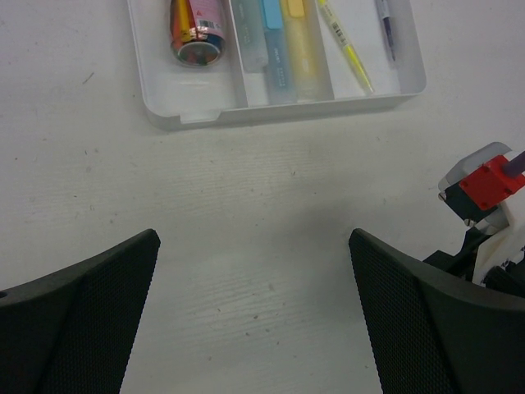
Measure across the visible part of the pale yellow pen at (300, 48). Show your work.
True size ≈ 2.2 cm
Edge pixels: (288, 51), (312, 47)
Apparent size = √((312 - 288)² + (51 - 47)²) = 24 px
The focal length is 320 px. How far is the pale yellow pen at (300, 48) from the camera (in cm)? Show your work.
Depth = focal length × true size / apparent size = 320 × 2.2 / 24 = 29.3 cm
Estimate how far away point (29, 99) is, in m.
0.242
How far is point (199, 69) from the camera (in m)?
0.279
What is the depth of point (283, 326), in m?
0.283
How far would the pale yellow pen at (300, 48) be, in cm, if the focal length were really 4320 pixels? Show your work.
Depth = focal length × true size / apparent size = 4320 × 2.2 / 24 = 396.0 cm
